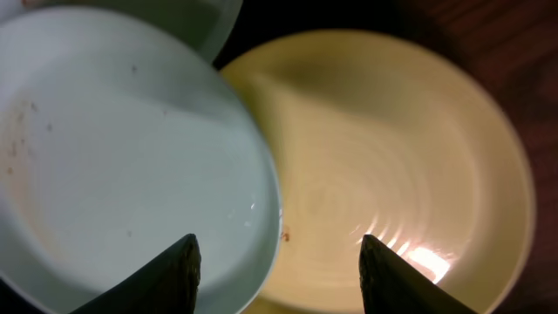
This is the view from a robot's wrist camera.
The gap from the gripper tips to the plate at (398,152) is around 101 millimetres.
